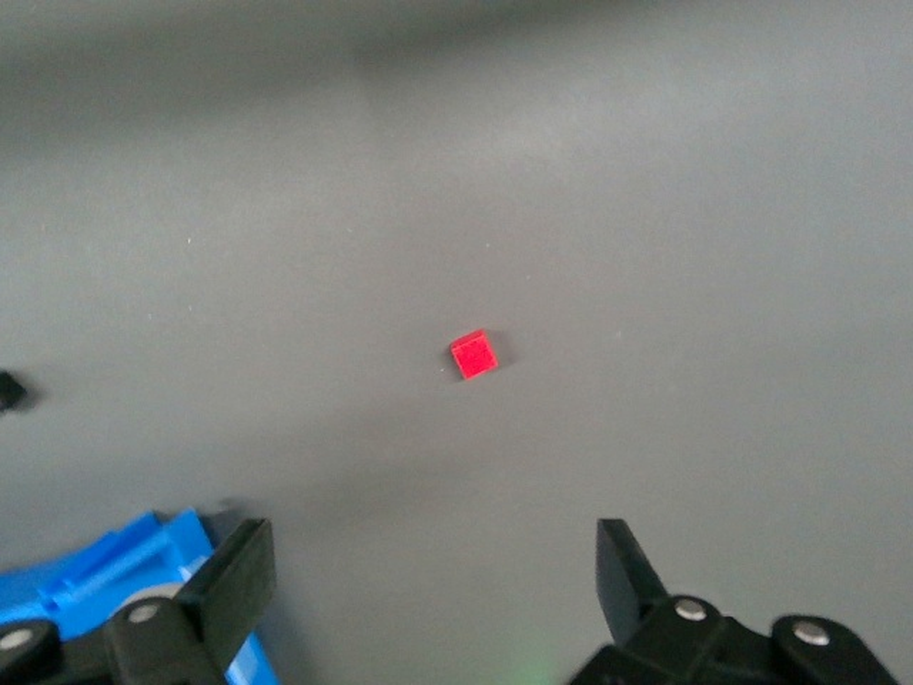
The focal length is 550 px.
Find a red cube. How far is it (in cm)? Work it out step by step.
Location: (474, 353)
Endpoints: (465, 335), (482, 373)
Span in pixels = √((482 - 465)² + (373 - 335)²) = 42 px
Actual span ≈ 4.3 cm
Distance from the camera = focal length × actual span / span in pixels = 550 × 4.3 / 42 = 56.3 cm
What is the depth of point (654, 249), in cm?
56.5
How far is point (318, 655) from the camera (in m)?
0.656
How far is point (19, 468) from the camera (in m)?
0.604
